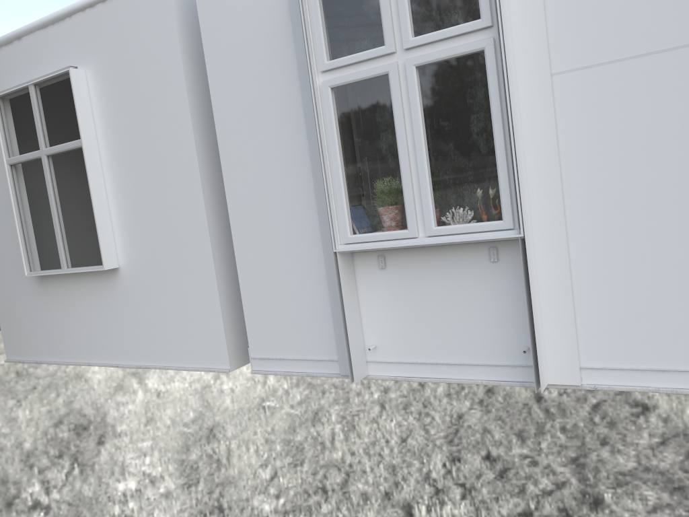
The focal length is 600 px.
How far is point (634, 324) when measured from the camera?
2.86 metres

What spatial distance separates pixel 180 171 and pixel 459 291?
215cm

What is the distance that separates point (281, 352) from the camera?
13.1ft

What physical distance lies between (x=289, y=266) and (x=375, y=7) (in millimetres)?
1625

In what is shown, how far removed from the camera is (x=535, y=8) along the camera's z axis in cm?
284

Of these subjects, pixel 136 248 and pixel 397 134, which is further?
pixel 136 248

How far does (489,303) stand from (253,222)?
1633 mm

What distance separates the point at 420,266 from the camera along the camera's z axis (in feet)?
11.1

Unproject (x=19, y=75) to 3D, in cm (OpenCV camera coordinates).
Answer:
(-269, -150, 494)

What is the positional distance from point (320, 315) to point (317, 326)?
3.2 inches

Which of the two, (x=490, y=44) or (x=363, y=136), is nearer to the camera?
(x=490, y=44)

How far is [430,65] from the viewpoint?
3052mm

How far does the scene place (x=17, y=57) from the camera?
492cm

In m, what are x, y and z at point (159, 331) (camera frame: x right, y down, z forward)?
(-1.42, 0.57, 4.56)

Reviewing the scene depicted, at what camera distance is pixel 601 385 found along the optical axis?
2965 millimetres

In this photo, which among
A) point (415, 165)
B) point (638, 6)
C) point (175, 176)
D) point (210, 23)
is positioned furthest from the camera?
point (175, 176)

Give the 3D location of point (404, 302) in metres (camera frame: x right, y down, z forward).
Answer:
(0.35, 0.27, 3.46)

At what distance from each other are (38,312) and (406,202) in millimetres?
3795

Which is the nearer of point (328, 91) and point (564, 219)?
point (564, 219)

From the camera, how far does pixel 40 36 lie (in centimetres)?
473

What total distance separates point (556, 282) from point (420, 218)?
2.50 feet

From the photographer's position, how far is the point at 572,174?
2896mm

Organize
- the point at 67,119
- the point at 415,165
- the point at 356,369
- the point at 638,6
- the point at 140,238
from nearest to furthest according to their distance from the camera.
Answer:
the point at 638,6
the point at 415,165
the point at 356,369
the point at 140,238
the point at 67,119
